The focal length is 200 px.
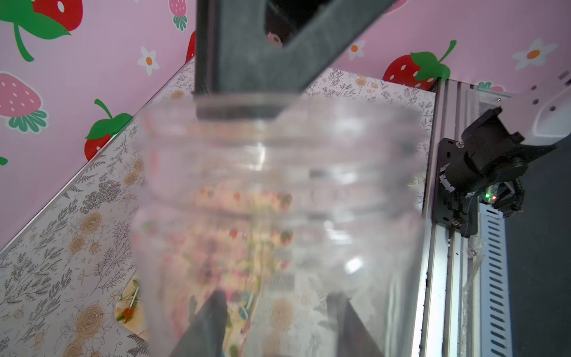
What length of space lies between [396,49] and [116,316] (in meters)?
0.82

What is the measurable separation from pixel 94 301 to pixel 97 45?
18.82 inches

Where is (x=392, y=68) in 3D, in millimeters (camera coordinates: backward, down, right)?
(-575, -316, 331)

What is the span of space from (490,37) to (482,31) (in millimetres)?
22

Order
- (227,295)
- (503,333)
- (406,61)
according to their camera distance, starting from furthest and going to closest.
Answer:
1. (406,61)
2. (503,333)
3. (227,295)

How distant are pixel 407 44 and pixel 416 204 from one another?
0.40 meters

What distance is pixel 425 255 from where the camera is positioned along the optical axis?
36.3 cm

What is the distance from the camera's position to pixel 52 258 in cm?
37.5

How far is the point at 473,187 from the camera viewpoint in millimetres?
360

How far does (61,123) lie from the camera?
40.4 centimetres

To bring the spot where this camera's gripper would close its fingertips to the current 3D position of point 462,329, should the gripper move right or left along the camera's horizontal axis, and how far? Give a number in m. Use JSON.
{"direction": "right", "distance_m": 0.286}

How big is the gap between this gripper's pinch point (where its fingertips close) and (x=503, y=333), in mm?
432

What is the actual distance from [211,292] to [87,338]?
276mm

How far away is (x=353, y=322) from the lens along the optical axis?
0.239ft

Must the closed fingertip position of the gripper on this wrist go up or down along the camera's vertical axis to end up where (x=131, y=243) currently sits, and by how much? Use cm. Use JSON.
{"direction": "down", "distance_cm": 5.3}

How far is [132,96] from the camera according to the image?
1.706 ft

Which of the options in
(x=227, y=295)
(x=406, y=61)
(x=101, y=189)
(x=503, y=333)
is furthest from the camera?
(x=406, y=61)

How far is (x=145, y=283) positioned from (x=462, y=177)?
0.54 m

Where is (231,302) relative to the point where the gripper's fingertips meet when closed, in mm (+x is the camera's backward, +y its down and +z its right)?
(-132, 74, -53)

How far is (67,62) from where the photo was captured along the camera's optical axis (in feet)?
1.28

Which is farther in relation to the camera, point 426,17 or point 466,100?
point 466,100

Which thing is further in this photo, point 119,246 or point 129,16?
point 129,16

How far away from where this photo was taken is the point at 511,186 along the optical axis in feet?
1.11

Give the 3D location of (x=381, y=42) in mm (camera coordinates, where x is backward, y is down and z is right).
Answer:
(-537, -361, 278)

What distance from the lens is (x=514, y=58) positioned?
0.47 m

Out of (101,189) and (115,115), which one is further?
(115,115)

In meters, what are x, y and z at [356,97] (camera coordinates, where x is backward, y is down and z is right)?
(-0.543, -0.225, 0.212)
